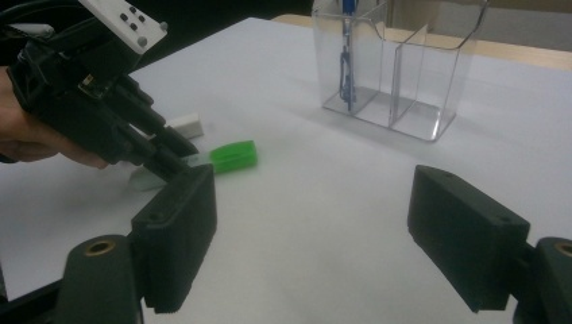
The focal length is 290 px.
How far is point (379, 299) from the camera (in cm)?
17.3
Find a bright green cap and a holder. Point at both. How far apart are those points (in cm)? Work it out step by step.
Bright green cap: at (235, 157), depth ≈ 27.3 cm
Holder: at (394, 49), depth ≈ 23.0 cm
Gap in the image plane ≈ 15.7 cm
Depth gap = 27.3 - 23.0 = 4.3 cm
Distance = √(gap in the image plane² + depth gap²) = √(15.7² + 4.3²) = 16.3 cm
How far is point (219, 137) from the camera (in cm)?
31.8
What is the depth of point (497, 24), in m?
1.968
